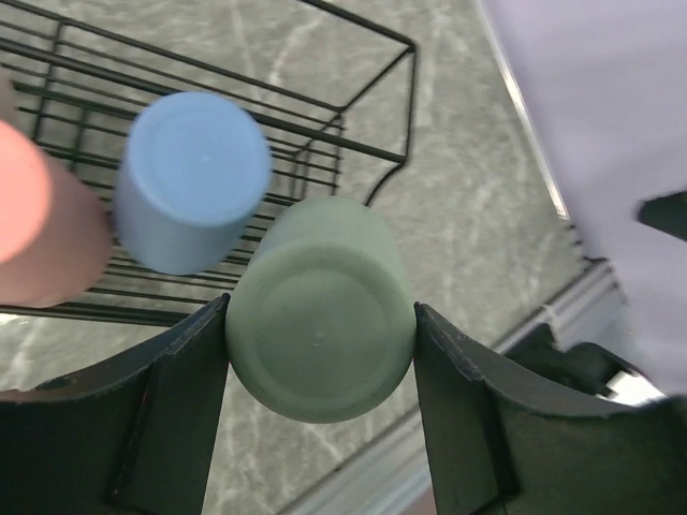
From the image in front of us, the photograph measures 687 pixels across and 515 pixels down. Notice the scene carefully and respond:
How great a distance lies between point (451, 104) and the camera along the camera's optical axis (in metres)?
0.60

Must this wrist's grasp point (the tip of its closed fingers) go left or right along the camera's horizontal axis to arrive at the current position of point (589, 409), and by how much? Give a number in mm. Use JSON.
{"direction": "right", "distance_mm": 41}

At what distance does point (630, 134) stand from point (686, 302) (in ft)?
0.92

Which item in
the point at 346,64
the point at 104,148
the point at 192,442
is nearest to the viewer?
the point at 192,442

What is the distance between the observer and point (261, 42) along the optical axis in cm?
48.2

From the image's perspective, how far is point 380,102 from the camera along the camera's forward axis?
546 millimetres

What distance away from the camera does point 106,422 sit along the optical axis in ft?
0.23

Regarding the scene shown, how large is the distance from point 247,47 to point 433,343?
46.7 centimetres

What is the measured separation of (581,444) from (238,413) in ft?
1.44

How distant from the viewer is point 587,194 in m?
0.69

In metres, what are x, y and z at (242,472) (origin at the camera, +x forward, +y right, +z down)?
(0.436, -0.104, 0.222)

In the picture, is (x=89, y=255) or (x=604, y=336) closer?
(x=89, y=255)

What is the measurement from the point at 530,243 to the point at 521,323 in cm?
12.6

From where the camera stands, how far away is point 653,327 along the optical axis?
0.71 m

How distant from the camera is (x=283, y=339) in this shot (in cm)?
12.8

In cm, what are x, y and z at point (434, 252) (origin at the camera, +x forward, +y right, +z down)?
(56.4, 12.3, -1.0)

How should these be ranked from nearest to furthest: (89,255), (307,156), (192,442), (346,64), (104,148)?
(192,442)
(89,255)
(104,148)
(307,156)
(346,64)

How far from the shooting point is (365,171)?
528 millimetres

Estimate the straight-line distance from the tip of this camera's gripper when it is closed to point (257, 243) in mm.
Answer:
322

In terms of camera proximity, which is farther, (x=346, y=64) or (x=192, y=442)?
(x=346, y=64)

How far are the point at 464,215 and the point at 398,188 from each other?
0.368 feet

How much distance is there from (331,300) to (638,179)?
0.68 m

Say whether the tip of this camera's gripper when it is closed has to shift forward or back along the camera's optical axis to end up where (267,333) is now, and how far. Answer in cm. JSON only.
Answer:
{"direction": "back", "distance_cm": 2.2}

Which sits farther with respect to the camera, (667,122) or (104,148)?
(667,122)

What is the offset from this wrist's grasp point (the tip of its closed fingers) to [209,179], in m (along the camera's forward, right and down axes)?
(0.029, -0.050, -0.052)

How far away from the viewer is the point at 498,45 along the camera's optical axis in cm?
65.1

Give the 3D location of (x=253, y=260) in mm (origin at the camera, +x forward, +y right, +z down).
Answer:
(132, -28, 0)
